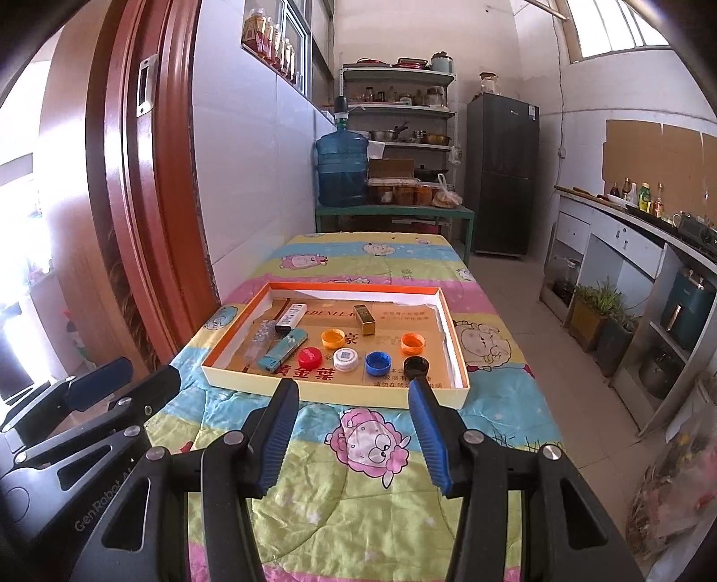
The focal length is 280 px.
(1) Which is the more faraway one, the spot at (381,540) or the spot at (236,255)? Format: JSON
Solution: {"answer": "spot at (236,255)"}
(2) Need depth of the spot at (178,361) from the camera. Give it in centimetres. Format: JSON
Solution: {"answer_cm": 33.6}
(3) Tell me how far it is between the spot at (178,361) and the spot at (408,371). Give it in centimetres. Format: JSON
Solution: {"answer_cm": 32.0}
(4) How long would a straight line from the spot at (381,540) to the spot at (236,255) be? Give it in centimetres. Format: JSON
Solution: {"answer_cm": 55.7}
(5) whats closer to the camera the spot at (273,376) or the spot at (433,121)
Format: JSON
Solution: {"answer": "spot at (273,376)"}
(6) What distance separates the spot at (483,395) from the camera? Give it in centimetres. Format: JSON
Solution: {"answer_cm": 28.3}
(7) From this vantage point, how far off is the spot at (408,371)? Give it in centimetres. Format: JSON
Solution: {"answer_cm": 31.2}
